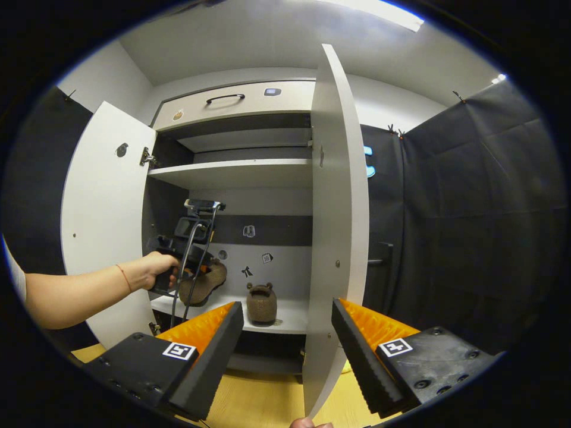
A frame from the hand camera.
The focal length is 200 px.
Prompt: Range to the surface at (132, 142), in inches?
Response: 13.5 in.

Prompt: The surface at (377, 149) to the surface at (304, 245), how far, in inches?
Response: 35.5 in.

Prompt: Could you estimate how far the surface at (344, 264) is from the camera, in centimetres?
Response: 15.0 cm.

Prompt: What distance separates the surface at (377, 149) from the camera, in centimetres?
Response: 107.1 cm.

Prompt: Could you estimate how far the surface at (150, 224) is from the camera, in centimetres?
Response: 46.5 cm.

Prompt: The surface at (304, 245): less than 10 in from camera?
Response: No.

